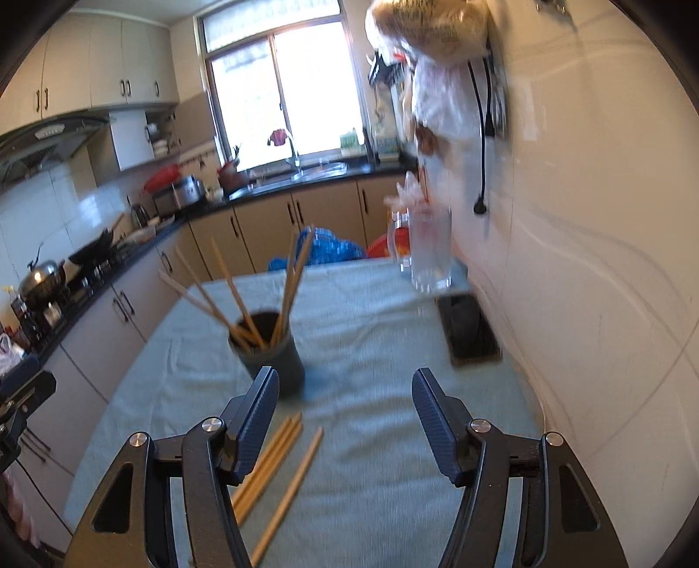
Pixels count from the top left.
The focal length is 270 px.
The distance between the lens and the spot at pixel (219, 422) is 2.9 inches.
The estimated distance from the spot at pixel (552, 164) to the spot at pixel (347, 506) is 21.4 inches.
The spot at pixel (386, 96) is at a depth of 52.5 inches.
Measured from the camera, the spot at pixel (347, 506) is 8.5 inches away.
